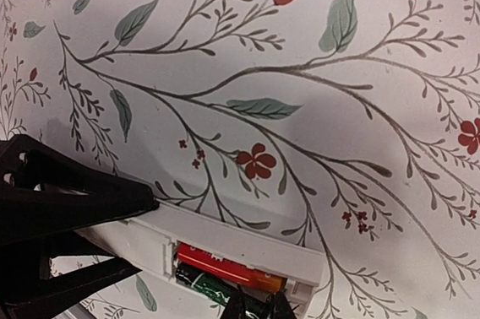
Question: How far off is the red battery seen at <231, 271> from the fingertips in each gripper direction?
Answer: 0.9cm to the left, 0.4cm up, 1.2cm forward

